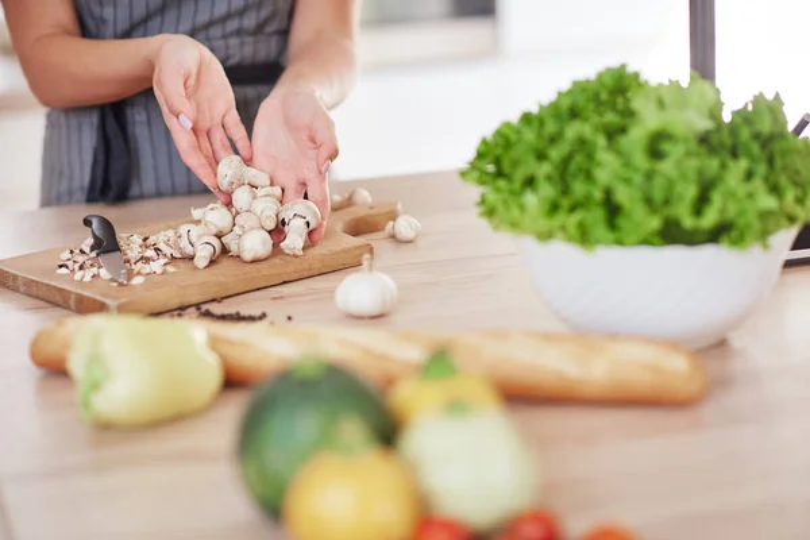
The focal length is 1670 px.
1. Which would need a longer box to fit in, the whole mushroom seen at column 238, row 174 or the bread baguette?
bread baguette
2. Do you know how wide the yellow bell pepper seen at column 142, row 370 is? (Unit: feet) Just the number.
0.3
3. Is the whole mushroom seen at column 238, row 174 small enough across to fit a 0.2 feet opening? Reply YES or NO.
YES
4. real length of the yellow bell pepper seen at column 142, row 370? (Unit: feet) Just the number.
0.4
